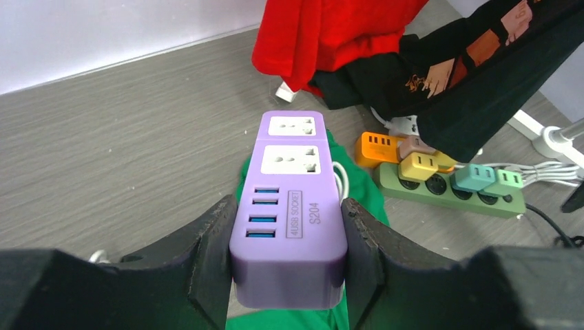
(1) First claim: the green power strip located at <505, 206> is not nearer the camera than the purple power strip located at <288, 238>. Second claim: the purple power strip located at <288, 238> is not nearer the camera than the green power strip located at <505, 206>. Which is mistaken, the first claim or the second claim?
(1) the first claim
(2) the second claim
Solution: (2)
(2) Sorting by position in the frame with the highest in the image listed first, which of the purple power strip located at <288, 238> or the yellow plug located at <419, 165> comes first?
(1) the purple power strip
(2) the yellow plug
Solution: (2)
(3) If I put my fingers on the right side of the yellow plug located at <419, 165>, from the camera's view, are they between the yellow plug located at <419, 165> and the purple power strip located at <288, 238>?
(1) yes
(2) no
Solution: (2)
(4) If this photo were turned upside down, would the green power strip located at <505, 206> show up to the left or right of the purple power strip located at <288, 238>?
(1) right
(2) left
Solution: (2)
(5) Ignoring the half of the frame that the yellow plug located at <419, 165> is in, which half remains to look at, left or right?
(1) left
(2) right
Solution: (1)
